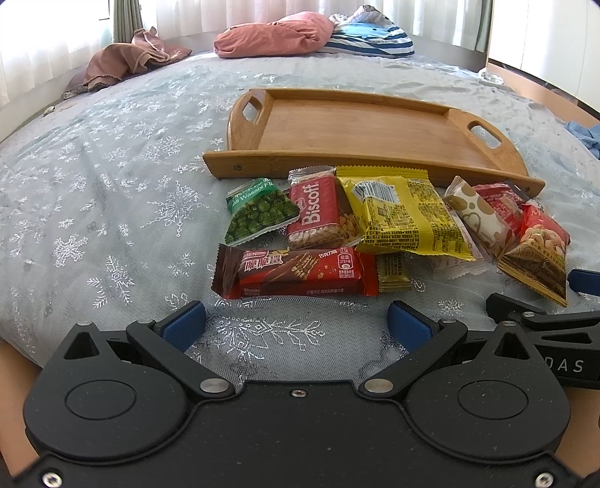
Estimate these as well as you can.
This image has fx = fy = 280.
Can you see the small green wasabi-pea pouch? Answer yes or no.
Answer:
yes
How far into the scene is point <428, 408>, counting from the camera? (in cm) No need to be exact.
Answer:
5
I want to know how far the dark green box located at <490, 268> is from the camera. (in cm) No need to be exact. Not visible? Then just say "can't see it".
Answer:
can't see it
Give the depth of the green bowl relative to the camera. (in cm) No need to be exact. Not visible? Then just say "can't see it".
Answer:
can't see it
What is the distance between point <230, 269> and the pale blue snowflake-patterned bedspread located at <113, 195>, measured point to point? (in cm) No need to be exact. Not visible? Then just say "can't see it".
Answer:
17
